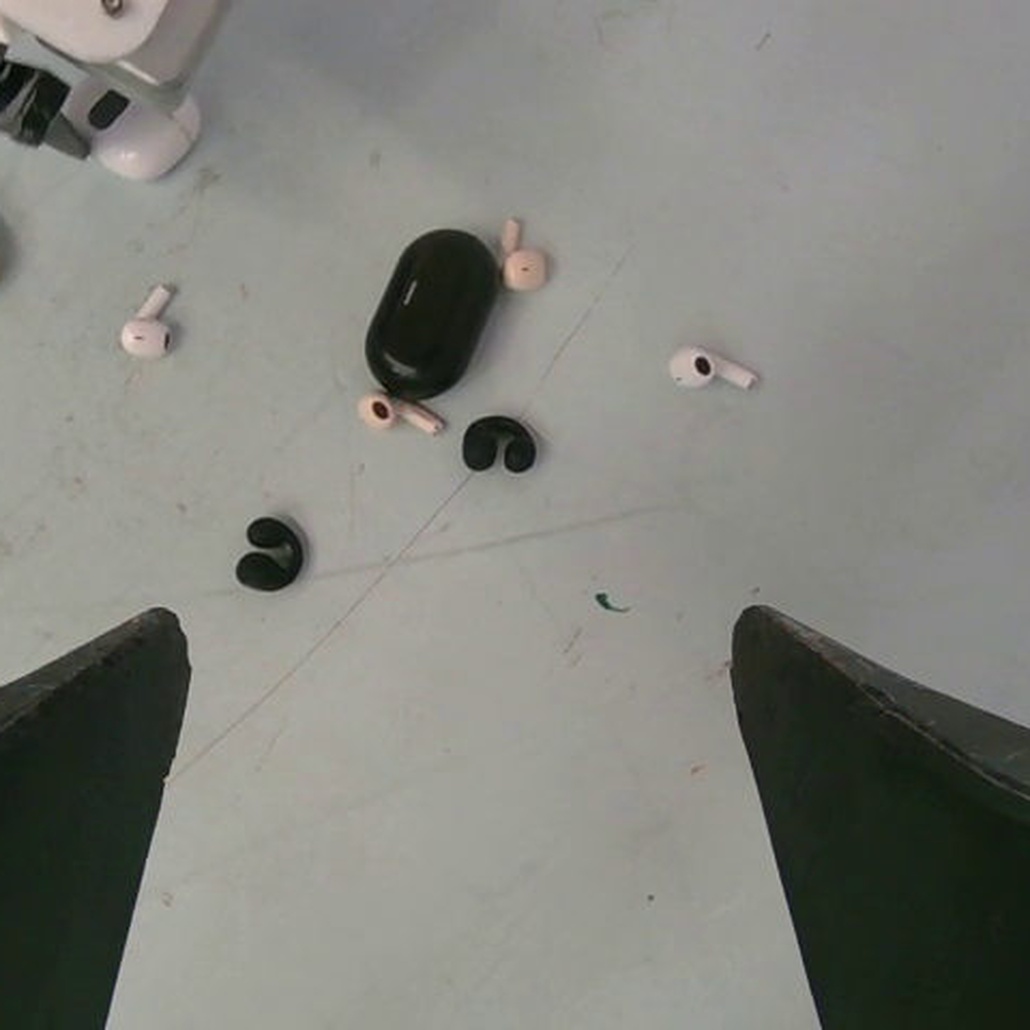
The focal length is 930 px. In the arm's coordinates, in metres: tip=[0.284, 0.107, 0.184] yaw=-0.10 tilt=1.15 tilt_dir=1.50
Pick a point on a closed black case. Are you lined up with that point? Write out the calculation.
Closed black case: at (432, 312)
Where the gripper would land if lowered vertically: (502, 704)
Offset right in the image ≈ -0.022 m
Offset up in the image ≈ 0.137 m
Image right, in the arm's axes = (cos(yaw), sin(yaw)) = (cos(-0.10), sin(-0.10)) = (0.995, -0.100)
Image up, in the arm's axes = (-sin(yaw), cos(yaw)) = (0.100, 0.995)
Move = offset right × image right + offset up × image up = -0.022 × (0.995, -0.100) + 0.137 × (0.100, 0.995) = (-0.008, 0.139) m
New position = tip + move = (0.284, 0.107) + (-0.008, 0.139) = (0.276, 0.246) m
Distance to move = √((-0.008)² + 0.139²) = 0.139 m
Lined up (within 0.02 m)? 0.139 ≥ 0.02, so no
